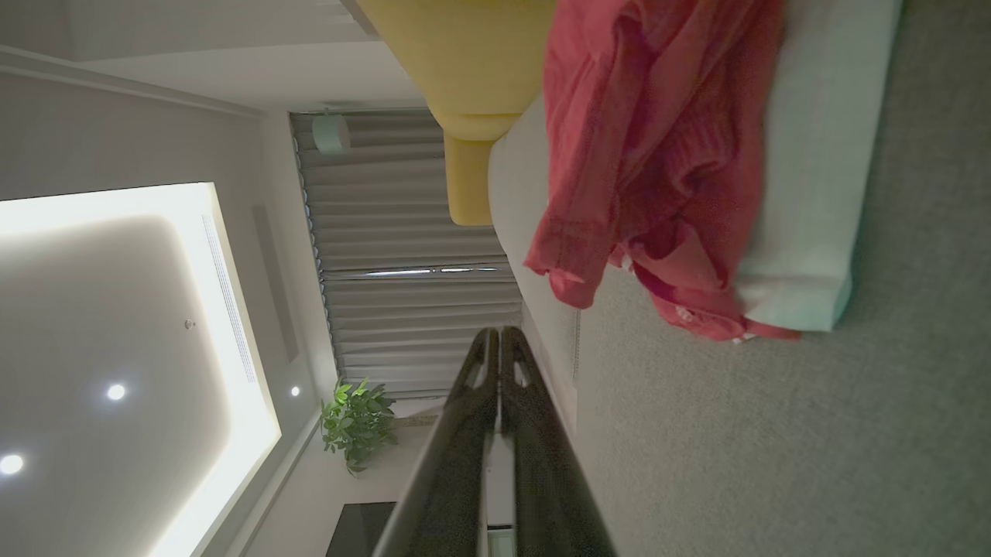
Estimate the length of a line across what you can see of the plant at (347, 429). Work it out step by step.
Real size ~ 71.2 cm
Endpoints: (324, 448), (387, 398)
Apparent size = sqrt((387 - 324)**2 + (448 - 398)**2) = 80 px
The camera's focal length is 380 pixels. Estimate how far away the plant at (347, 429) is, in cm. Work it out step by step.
Distance = focal length * real size / apparent size = 380 * 71.2 / 80 = 338.2 cm
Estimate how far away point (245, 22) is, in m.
1.469
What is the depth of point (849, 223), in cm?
10.5
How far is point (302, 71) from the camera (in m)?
1.944
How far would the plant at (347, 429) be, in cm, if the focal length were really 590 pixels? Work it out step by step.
Distance = focal length * real size / apparent size = 590 * 71.2 / 80 = 525.1 cm
